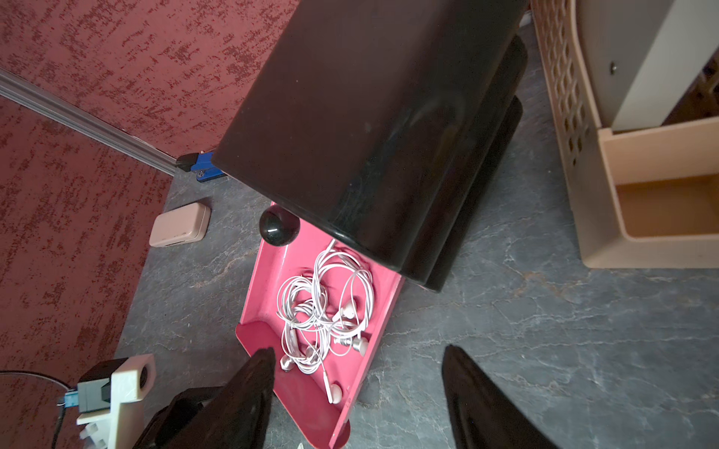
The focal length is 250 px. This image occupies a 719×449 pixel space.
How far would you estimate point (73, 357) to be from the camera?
1.729 feet

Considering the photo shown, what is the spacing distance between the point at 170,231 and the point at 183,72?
289mm

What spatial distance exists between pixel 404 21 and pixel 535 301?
23.6 cm

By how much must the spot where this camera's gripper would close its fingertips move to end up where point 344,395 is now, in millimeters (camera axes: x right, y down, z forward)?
(-11, 114, 159)

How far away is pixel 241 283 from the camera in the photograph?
1.372ft

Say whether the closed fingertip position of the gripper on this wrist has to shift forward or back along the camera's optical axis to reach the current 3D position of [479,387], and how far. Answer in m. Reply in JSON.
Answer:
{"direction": "back", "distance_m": 0.023}

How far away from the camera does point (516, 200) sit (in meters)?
0.261

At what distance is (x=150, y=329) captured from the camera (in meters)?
0.499

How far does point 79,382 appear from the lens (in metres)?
0.218

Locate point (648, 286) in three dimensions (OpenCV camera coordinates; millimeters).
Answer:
(230, 49, 197)

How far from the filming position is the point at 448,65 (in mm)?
140

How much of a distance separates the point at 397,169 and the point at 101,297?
0.768m

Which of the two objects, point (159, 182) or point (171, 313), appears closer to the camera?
point (171, 313)

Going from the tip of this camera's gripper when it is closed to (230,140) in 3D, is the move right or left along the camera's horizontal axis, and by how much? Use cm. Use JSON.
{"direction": "left", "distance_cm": 10.3}

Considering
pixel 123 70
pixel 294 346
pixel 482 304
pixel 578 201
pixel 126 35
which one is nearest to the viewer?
pixel 578 201

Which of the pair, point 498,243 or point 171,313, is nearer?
point 498,243

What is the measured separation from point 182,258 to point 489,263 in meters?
0.566

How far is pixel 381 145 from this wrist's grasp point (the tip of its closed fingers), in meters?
0.097

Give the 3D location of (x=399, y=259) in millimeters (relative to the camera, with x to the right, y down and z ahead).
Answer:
(25, 20, 140)

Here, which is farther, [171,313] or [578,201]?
[171,313]

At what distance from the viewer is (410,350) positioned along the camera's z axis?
0.265 meters

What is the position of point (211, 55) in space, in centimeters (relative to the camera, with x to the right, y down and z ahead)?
(-23.7, -25.5, 41.8)

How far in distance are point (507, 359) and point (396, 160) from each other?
205 mm

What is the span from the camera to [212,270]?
46.5 cm

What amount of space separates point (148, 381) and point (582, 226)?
427mm

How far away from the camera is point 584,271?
218 millimetres

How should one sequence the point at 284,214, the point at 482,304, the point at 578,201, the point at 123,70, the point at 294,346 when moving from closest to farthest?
the point at 284,214
the point at 578,201
the point at 482,304
the point at 294,346
the point at 123,70
